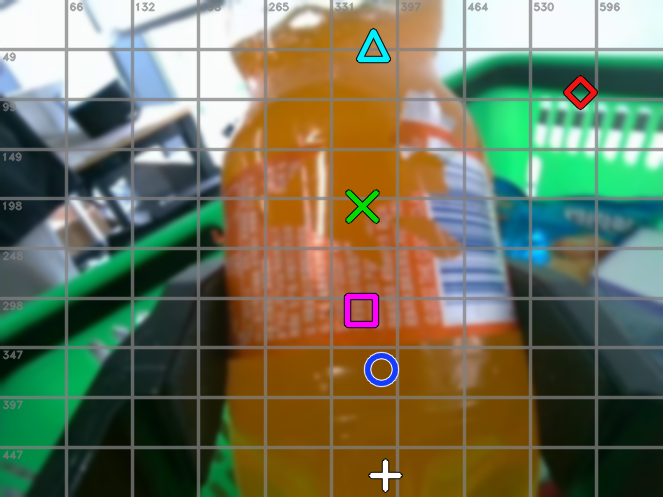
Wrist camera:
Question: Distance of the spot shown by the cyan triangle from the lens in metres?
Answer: 0.091m.

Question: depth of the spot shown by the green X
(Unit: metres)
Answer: 0.073m.

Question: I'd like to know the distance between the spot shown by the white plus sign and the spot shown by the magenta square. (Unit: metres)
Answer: 0.027m.

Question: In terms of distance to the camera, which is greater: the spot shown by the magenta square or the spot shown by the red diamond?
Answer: The spot shown by the red diamond.

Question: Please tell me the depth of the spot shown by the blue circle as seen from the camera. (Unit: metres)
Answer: 0.067m.

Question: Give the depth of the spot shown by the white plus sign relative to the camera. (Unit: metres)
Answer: 0.067m.

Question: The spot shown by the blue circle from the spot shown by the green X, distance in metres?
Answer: 0.028m.

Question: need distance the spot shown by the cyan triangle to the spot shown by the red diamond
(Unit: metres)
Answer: 0.245m.

